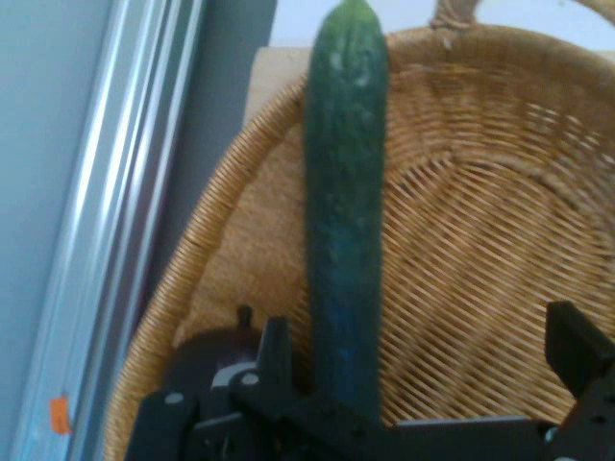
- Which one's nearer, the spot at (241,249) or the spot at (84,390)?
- The spot at (241,249).
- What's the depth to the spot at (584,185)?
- 0.299 m.
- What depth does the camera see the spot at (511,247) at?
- 0.313 m.
